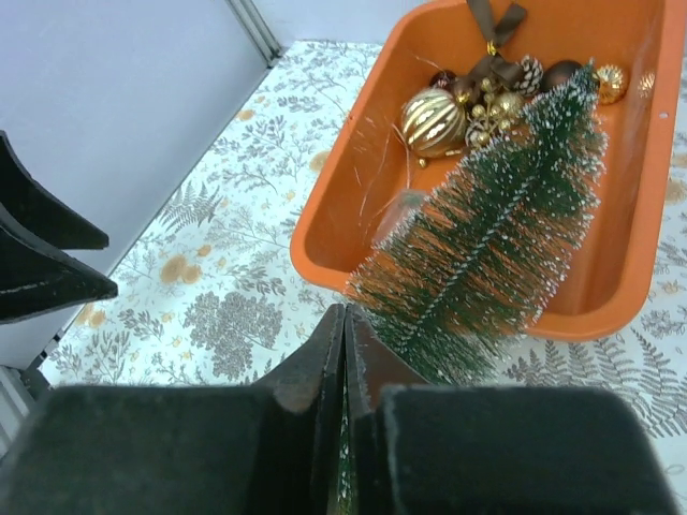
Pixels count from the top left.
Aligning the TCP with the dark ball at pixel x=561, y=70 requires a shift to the right.
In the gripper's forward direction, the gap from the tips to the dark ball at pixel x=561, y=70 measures 36.0 cm.
